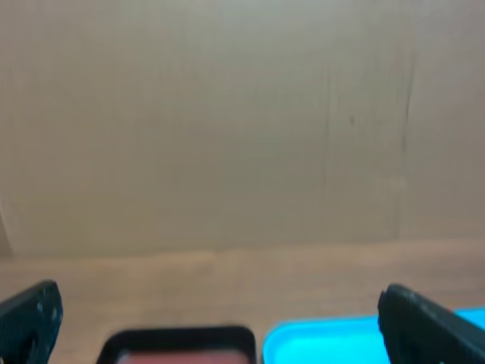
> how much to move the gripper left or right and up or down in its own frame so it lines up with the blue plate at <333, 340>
right: 5.8 in; down: 11.8 in
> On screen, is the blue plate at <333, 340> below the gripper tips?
yes
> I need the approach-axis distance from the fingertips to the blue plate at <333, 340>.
8.8 in
